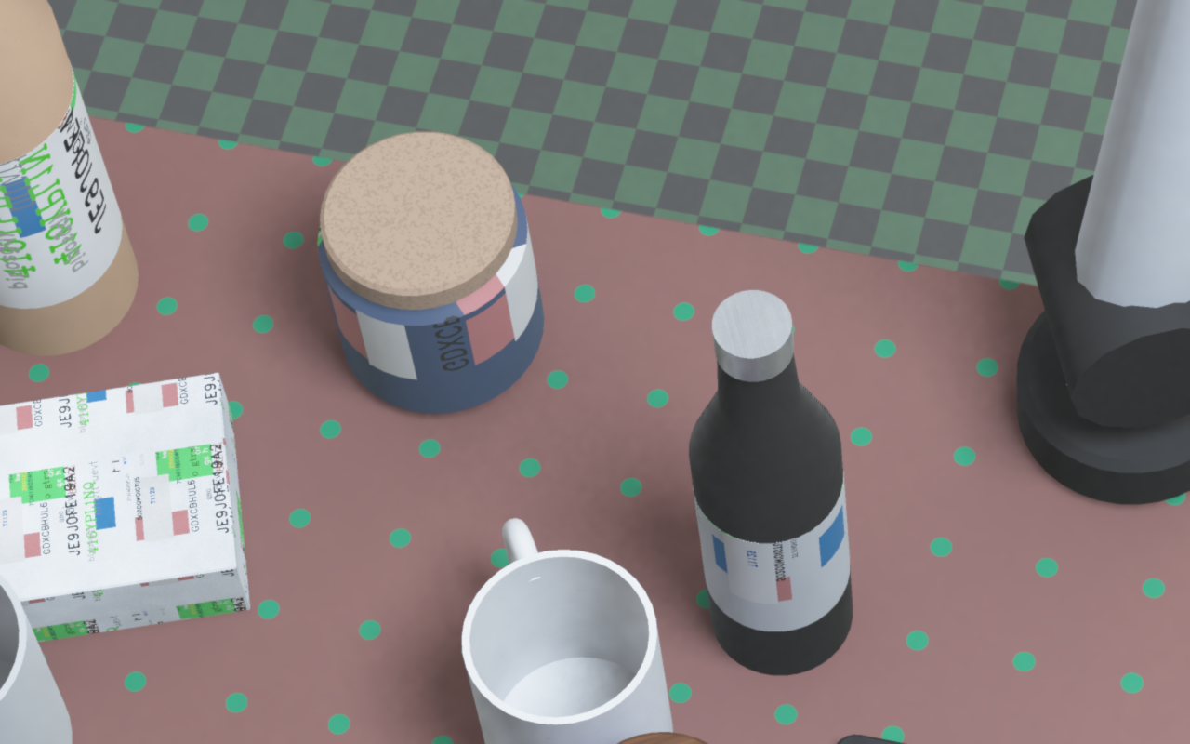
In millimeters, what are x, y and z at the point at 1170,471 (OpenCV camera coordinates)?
(240, 41, 1738)

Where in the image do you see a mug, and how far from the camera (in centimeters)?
[563,650], 173.7 centimeters

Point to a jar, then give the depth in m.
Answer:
[430, 272], 1.736 m

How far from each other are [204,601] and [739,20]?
0.995m

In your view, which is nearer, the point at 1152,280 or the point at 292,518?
the point at 1152,280

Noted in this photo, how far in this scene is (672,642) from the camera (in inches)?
68.83

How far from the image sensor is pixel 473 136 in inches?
103.89

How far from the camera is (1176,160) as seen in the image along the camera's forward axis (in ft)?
5.183

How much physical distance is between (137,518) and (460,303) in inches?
6.48

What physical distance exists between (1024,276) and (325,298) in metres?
0.796

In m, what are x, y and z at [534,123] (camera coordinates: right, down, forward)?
(-0.039, -0.158, 2.640)

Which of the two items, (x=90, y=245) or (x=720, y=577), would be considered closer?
(x=720, y=577)

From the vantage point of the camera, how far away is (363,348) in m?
1.783

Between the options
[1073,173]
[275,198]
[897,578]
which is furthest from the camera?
[1073,173]

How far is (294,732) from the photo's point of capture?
1742 millimetres

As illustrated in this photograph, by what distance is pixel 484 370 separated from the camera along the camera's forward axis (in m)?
1.789

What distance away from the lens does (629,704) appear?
164.0cm

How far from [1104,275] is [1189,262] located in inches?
1.47

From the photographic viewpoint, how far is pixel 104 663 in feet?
5.795
